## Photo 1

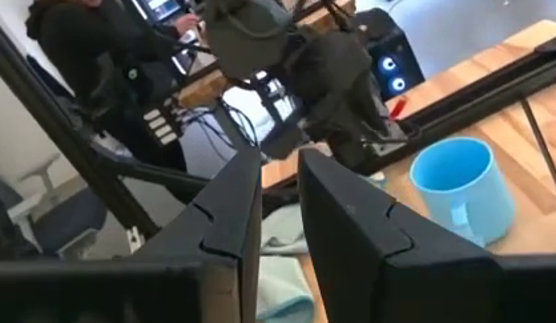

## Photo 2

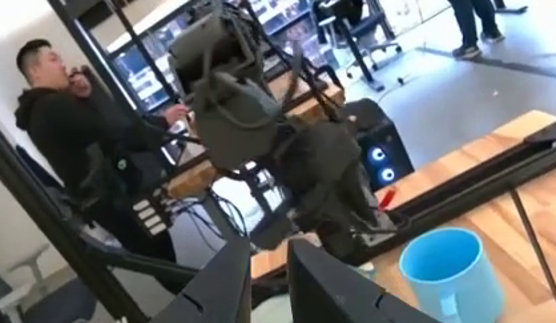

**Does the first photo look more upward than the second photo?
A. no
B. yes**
A.

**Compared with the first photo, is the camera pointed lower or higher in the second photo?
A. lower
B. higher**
B.

